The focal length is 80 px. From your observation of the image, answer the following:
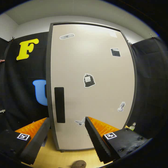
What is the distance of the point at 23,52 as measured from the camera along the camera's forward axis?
59.2cm

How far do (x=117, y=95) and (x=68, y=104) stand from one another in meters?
0.185

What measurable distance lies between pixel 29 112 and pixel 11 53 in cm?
85.5

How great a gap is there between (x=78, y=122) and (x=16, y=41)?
1191 mm

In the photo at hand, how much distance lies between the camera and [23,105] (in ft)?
1.955

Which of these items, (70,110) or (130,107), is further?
(130,107)

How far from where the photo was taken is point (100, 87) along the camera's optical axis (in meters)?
0.258

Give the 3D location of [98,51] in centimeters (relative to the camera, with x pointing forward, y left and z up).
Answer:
(25.4, -5.8, 13.5)

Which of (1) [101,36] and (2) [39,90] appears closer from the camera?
(1) [101,36]

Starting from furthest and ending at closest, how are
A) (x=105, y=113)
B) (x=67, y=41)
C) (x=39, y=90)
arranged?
(x=39, y=90)
(x=105, y=113)
(x=67, y=41)

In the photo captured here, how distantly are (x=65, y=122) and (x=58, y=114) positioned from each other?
4.8 centimetres

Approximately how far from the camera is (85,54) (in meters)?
0.247

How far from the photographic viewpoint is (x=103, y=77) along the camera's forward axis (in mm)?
259

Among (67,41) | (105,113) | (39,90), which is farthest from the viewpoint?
(39,90)

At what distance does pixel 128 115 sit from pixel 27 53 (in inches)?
41.42

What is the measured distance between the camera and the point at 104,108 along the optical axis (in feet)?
0.874

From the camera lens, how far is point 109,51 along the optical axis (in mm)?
261

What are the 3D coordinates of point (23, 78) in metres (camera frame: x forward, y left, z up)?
(0.610, 0.617, 0.075)

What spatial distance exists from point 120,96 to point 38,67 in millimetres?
751

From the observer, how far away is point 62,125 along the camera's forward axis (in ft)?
0.800

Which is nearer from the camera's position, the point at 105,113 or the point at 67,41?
the point at 67,41

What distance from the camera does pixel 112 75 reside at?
264 mm

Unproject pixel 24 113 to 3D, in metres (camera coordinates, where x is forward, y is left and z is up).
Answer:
(0.598, 0.646, -0.391)
